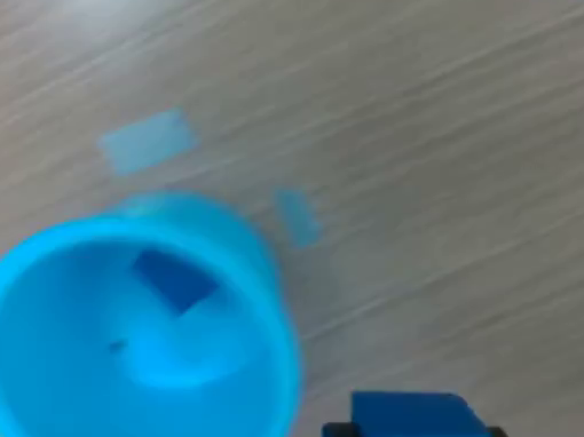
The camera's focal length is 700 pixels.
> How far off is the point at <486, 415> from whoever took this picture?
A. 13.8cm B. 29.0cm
B.
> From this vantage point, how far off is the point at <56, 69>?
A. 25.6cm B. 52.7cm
A.
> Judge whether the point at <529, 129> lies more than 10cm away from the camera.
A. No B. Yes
B.
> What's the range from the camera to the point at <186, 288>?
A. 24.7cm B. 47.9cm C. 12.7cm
A.
